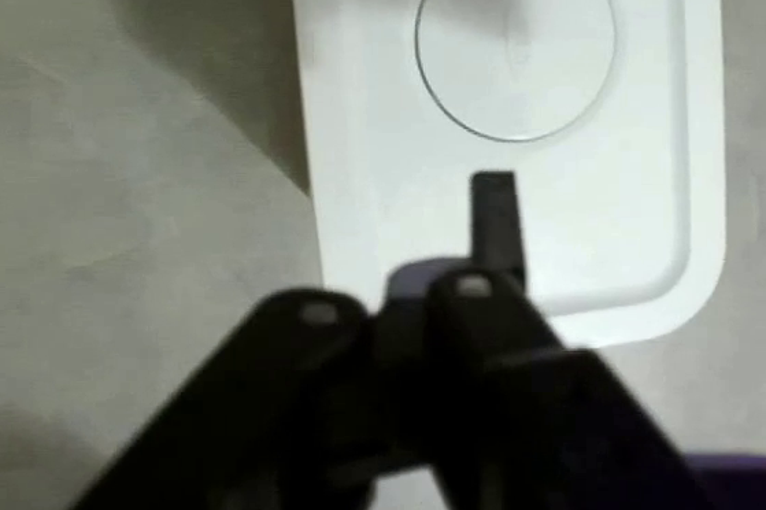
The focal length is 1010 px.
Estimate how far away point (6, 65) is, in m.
0.365
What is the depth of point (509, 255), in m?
0.134
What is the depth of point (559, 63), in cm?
24.4
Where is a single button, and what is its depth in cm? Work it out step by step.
Pixel: (517, 39)
Opposite edges: (415, 37), (615, 37)
Apparent size = 615 - 415 = 200 px
Physical size ≈ 4.9 cm
Depth = focal length · physical size / apparent size = 1010 · 4.9 / 200 = 24.7 cm
